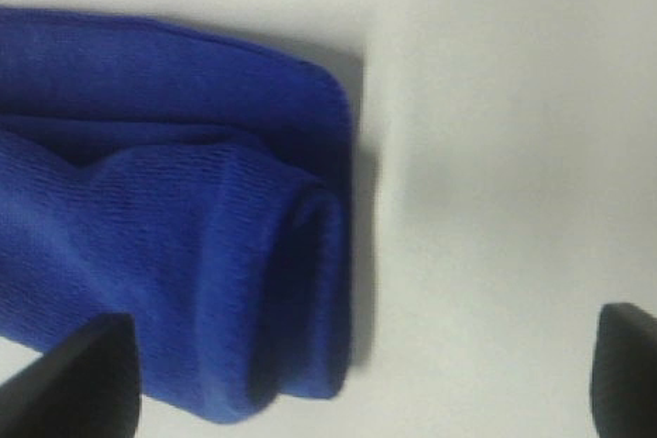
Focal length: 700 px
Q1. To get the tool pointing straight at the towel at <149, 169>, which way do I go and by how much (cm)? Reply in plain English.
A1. Centering the claw on the towel at <149, 169> means moving it 5.5 cm left and 0.7 cm up.

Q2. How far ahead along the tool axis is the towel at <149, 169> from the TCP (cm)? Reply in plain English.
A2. In the pointing direction, the distance still to close between the jaws and the towel at <149, 169> is 7.6 cm.

